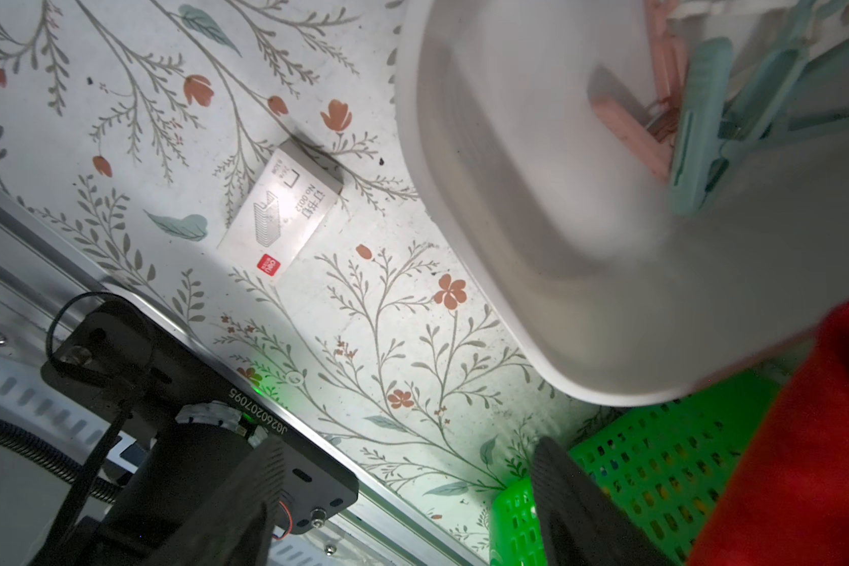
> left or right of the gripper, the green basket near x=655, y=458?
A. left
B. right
B.
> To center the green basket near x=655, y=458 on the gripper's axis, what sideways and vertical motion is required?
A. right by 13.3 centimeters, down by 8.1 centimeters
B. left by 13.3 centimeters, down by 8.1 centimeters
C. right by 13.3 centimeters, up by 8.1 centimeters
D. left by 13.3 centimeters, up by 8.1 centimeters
A.
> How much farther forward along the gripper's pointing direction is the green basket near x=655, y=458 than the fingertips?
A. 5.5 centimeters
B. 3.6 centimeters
A.
